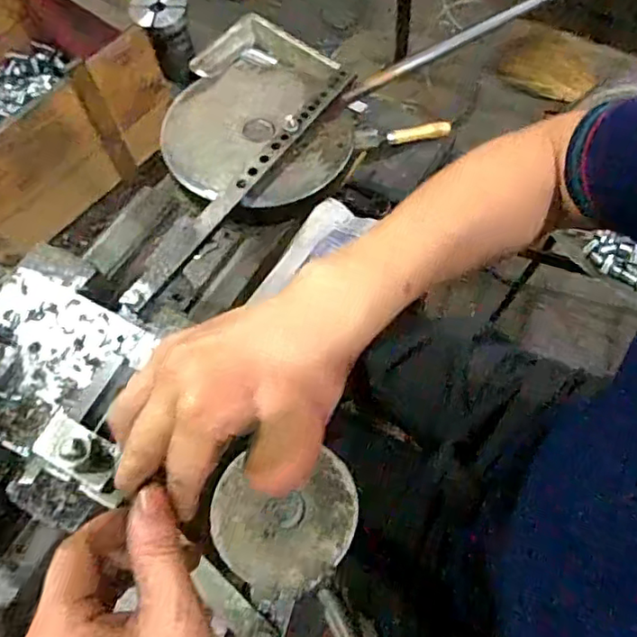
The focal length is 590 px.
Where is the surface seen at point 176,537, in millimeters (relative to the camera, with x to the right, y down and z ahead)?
(-61, 95, 270)

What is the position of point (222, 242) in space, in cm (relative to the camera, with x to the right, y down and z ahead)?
(-9.2, -7.5, 60.2)

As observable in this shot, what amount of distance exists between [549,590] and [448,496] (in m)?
0.137

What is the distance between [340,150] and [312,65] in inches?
11.76

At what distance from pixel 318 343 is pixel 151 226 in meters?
0.388

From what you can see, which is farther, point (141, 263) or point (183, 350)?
point (141, 263)

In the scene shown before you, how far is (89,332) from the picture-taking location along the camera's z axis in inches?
18.22

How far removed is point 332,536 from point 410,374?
0.978 ft

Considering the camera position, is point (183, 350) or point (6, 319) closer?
point (183, 350)

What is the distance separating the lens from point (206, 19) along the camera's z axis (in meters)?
2.184

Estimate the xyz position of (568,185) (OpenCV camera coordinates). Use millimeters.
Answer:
(154, -82, 348)

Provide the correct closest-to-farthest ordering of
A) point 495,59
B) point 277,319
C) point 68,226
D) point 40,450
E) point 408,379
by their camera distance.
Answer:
1. point 277,319
2. point 40,450
3. point 408,379
4. point 68,226
5. point 495,59

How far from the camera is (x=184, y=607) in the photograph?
255mm

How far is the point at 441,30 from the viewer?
193.0cm

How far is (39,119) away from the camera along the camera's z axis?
0.639m

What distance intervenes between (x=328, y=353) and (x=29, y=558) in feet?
1.109

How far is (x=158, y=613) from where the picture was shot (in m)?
0.252

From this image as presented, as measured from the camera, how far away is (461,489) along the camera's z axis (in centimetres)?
57.5

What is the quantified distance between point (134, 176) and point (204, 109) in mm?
182

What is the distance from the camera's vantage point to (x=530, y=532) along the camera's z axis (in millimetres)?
502

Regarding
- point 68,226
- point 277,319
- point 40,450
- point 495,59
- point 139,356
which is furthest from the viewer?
point 495,59

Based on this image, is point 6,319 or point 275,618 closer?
point 275,618

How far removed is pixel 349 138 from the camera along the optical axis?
0.602m
